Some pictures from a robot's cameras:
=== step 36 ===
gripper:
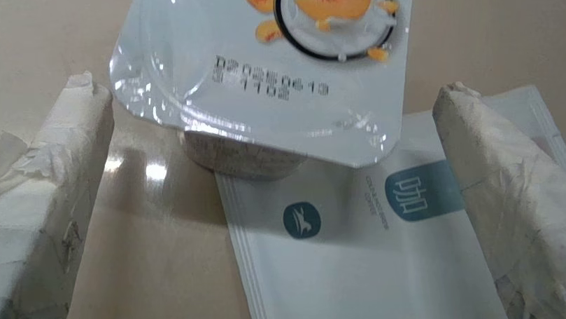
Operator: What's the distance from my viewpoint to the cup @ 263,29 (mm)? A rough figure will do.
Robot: The camera sees the cup @ 263,29 at a depth of 101 millimetres.
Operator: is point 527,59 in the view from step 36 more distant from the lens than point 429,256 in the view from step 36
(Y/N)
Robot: Y
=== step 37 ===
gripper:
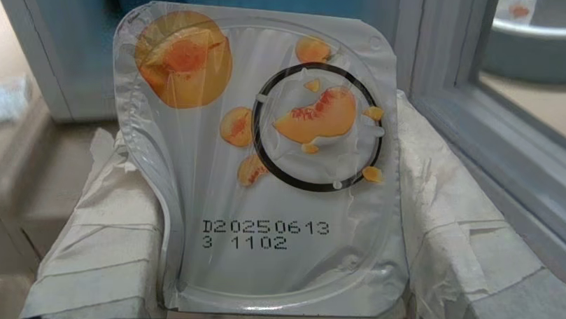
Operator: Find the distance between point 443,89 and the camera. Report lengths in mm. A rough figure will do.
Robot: From the viewpoint of this photo, point 443,89 is 372 millimetres away.
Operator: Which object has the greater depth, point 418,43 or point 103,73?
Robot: In this photo, of point 418,43 and point 103,73, the more distant one is point 103,73.
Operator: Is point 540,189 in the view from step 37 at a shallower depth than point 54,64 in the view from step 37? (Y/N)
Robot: Y
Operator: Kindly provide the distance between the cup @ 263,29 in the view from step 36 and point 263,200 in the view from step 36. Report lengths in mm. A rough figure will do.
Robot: Measured point to point, the cup @ 263,29 in the view from step 36 and point 263,200 in the view from step 36 are 63 millimetres apart.
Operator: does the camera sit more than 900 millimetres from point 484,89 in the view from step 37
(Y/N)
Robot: N
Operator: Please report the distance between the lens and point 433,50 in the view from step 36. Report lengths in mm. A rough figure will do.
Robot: The distance from the camera to point 433,50 in the view from step 36 is 177 millimetres.
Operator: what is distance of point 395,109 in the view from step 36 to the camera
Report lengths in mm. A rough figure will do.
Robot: Along the camera's viewing axis, point 395,109 in the view from step 36 is 101 millimetres out.
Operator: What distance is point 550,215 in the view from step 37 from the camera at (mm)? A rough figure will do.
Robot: Relative to the camera, point 550,215 in the view from step 37 sits at a depth of 301 millimetres.
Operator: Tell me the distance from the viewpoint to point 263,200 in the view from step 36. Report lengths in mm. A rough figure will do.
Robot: The distance between the lens and point 263,200 in the view from step 36 is 148 millimetres.
